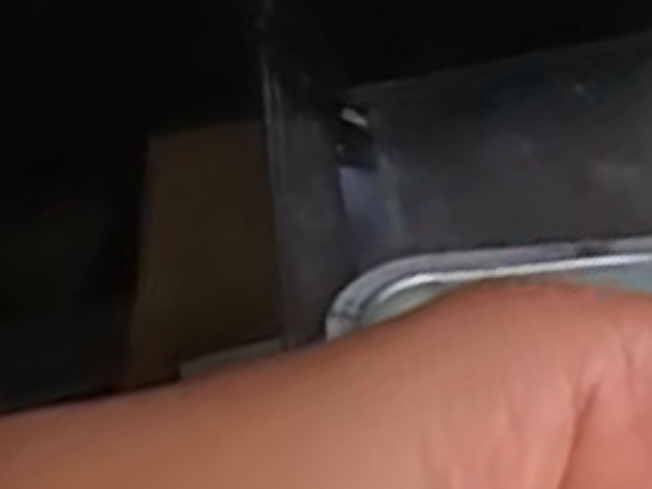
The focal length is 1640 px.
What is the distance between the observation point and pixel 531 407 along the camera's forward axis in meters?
0.17

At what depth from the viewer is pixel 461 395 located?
0.17 meters

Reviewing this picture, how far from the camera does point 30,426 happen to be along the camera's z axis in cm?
18.0

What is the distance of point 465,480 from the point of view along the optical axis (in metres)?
0.17
